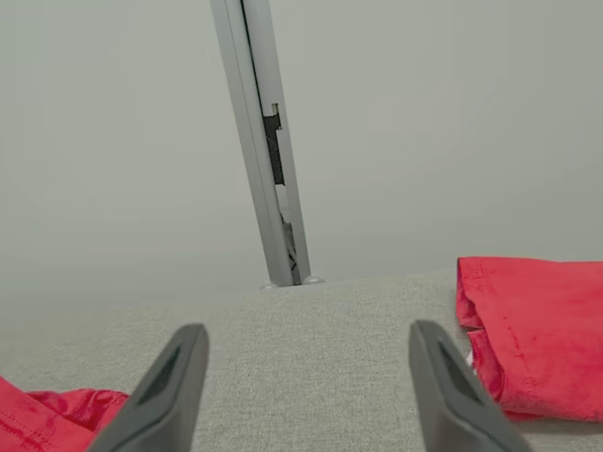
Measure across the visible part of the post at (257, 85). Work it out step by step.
Physical span ≈ 7.0 cm
Endpoints: (229, 90), (281, 81)
Span in the image = sqrt((281 - 229)^2 + (90 - 81)^2) = 53 px
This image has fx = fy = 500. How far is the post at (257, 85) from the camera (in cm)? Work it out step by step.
Distance from the camera = focal length * physical span / span in the image = 500 * 7.0 / 53 = 66.0 cm
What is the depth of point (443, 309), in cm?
39.0
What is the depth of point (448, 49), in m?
0.628
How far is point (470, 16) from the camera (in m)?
0.609
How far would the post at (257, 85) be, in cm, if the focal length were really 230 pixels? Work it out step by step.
Distance from the camera = focal length * physical span / span in the image = 230 * 7.0 / 53 = 30.4 cm
